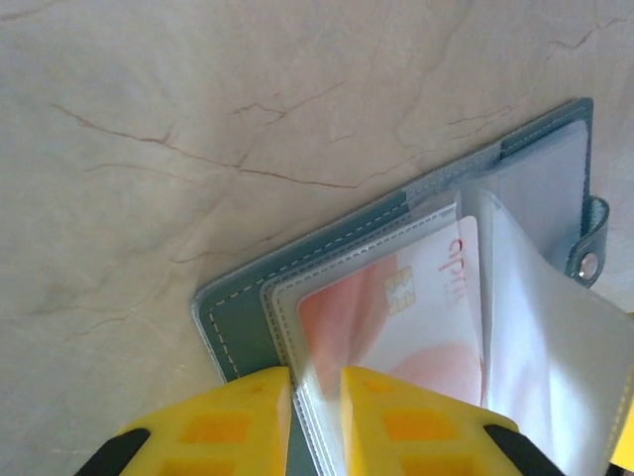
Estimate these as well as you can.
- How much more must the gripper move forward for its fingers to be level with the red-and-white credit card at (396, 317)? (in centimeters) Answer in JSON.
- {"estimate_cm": 1.8}
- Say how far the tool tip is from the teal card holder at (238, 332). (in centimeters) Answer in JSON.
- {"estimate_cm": 2.4}
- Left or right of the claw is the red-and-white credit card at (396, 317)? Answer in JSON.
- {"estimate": "right"}
